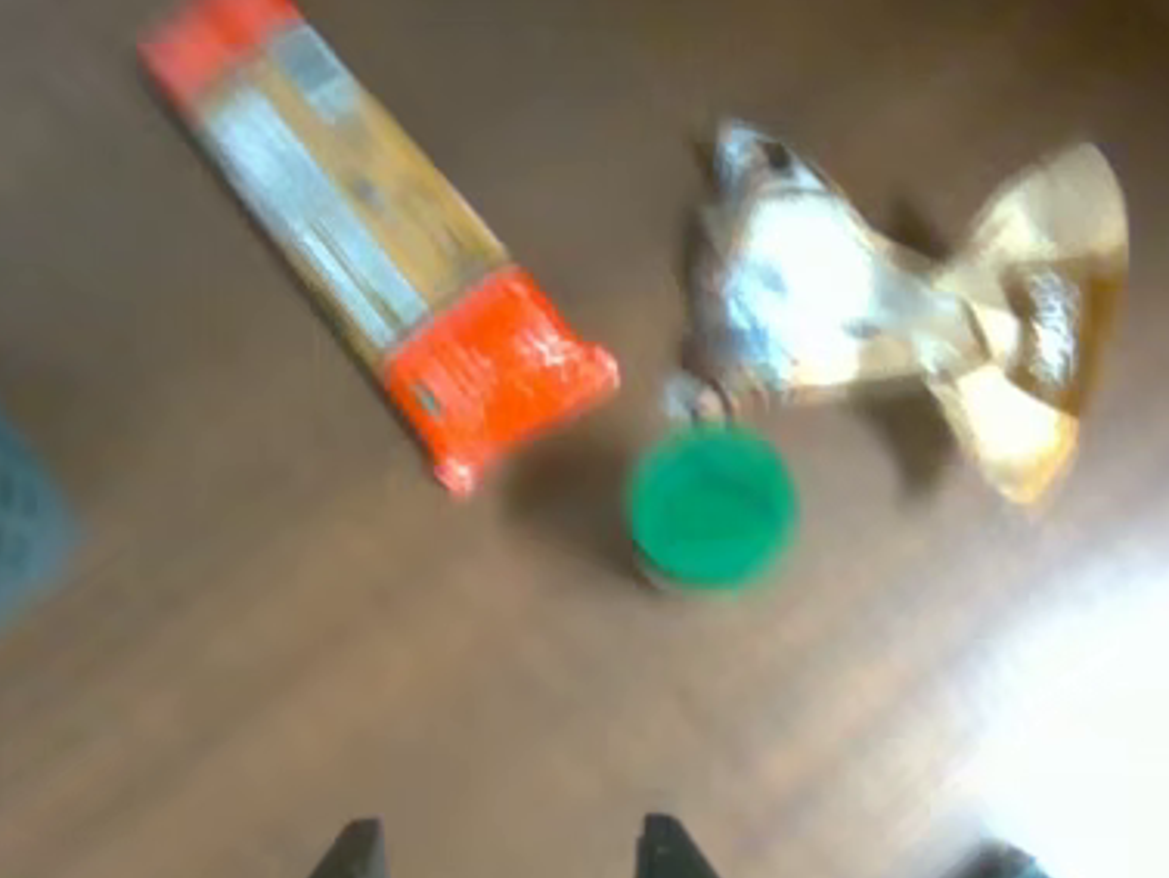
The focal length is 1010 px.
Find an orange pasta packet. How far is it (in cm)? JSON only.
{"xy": [370, 221], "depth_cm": 49.9}
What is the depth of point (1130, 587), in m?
0.452
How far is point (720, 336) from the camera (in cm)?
47.4
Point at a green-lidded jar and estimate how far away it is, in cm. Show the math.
Pixel: (711, 510)
Edge pixels: (627, 507), (798, 507)
Span in the image = 798 - 627 = 171 px
Actual span ~ 6.7 cm
Distance = focal length * actual span / span in the image = 1010 * 6.7 / 171 = 39.6 cm
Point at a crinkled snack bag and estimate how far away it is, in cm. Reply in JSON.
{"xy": [903, 286], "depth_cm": 44.6}
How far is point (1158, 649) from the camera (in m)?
0.446
